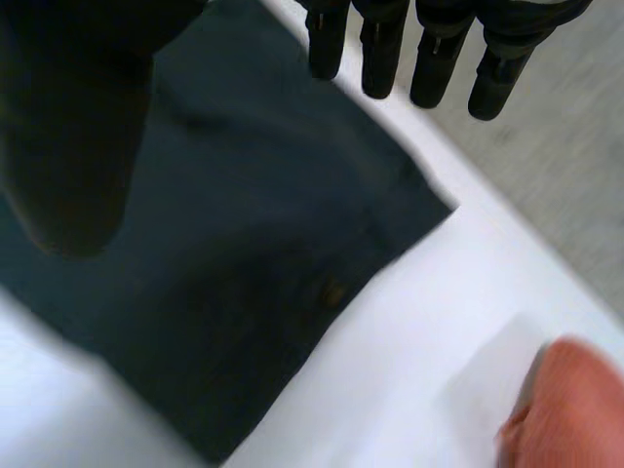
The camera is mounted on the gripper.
**Distance of the point at [600, 312] from the lens? Round it.**
Depth: 0.55 m.

**Is the point at [589, 72] located more distant from the camera compared to the point at [326, 242]?**
Yes.

**How far into the scene is the point at [620, 208], counting from the camera? Round it.**
It's 0.53 m away.

**What is the depth separation between the point at [207, 426] and the point at [354, 175], the farther of the two? Round it.**
0.22 m behind.

